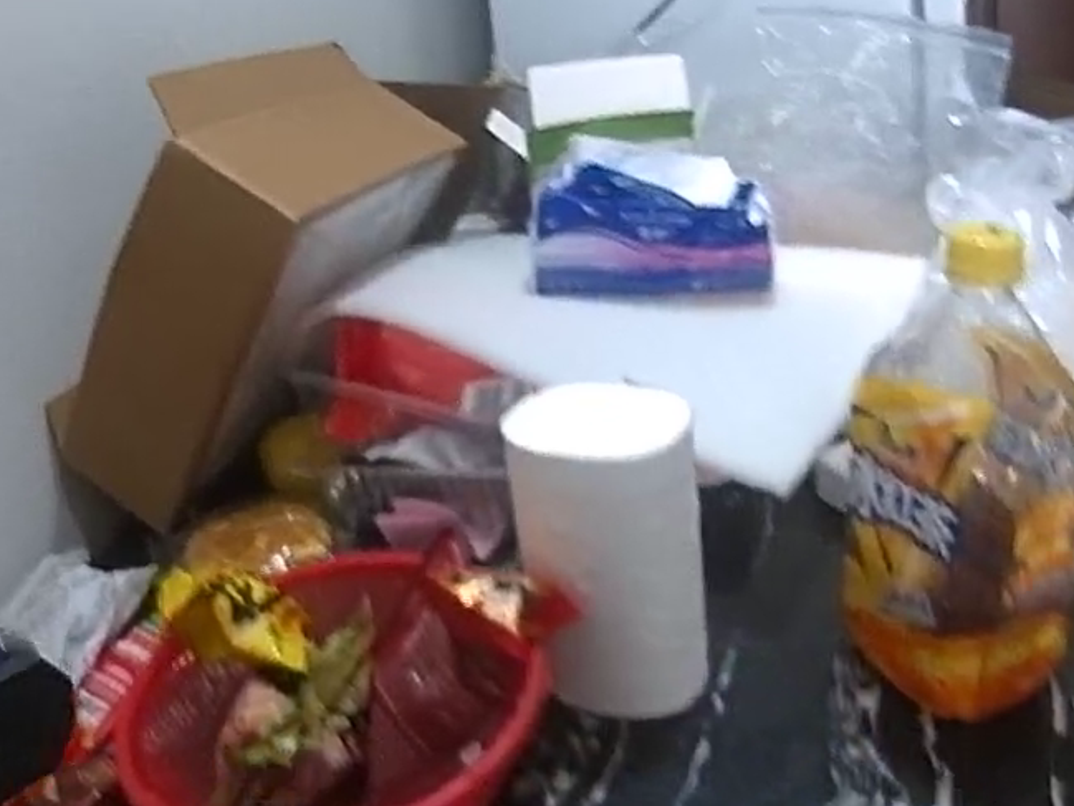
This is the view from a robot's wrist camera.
### wondering how long the paper roll is
Reply in plain English.
143 mm, roughly.

### What is the distance between the camera and the cardboard box at (295, 169)? Reply in plain English.
Roughly 489 mm.

### How broad is the paper roll? Reply in plain English.
About 71 mm across.

